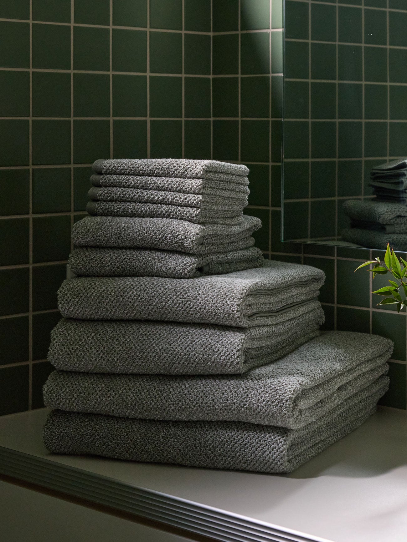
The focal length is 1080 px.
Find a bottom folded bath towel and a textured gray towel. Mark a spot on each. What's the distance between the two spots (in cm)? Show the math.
Bottom folded bath towel: at (208, 436), depth: about 137.6 cm
Textured gray towel: at (236, 393), depth: about 135.3 cm
Gap across the image: about 6.7 cm
Depth gap = 137.6 - 135.3 = 2.3 cm
Distance = sqrt(gap across the image^2 + depth gap^2) = sqrt(6.7^2 + 2.3^2) = 7.1 cm
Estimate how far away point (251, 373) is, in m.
1.37
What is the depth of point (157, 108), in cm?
172.4
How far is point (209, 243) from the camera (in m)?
1.46
